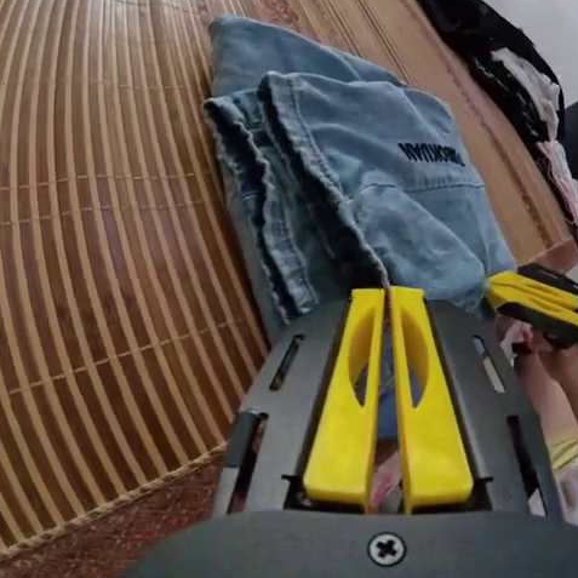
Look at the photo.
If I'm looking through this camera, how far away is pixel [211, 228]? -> Roughly 0.227 m from the viewpoint.
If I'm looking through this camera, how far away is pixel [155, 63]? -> Roughly 0.244 m from the viewpoint.
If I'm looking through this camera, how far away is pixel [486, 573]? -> Roughly 0.036 m from the viewpoint.
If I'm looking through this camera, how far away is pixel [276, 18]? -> Roughly 0.359 m from the viewpoint.
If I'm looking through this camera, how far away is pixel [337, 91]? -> Roughly 0.259 m from the viewpoint.
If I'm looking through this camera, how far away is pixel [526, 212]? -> Roughly 0.625 m from the viewpoint.
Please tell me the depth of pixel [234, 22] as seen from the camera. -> About 0.247 m.
